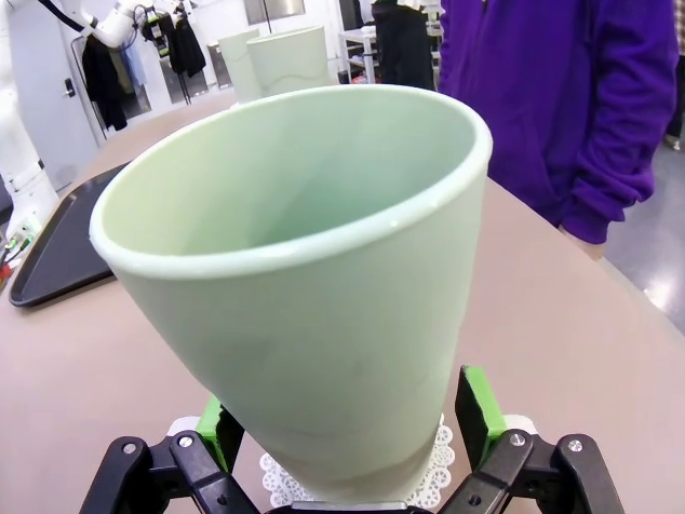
Tell me how far into the scene the spot at pixel 287,19 sits, measured from the camera. Reply in plain English.
Measured from the camera, the spot at pixel 287,19 is 3589 millimetres away.
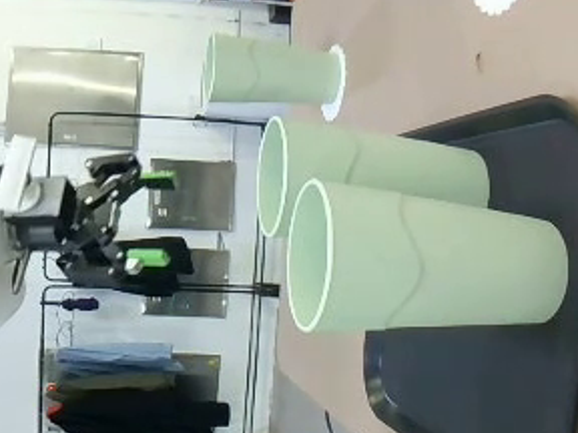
Tell me how far into the scene the spot at pixel 83,131 sits, measured from the camera. Reply in plain English.
Measured from the camera, the spot at pixel 83,131 is 4188 millimetres away.
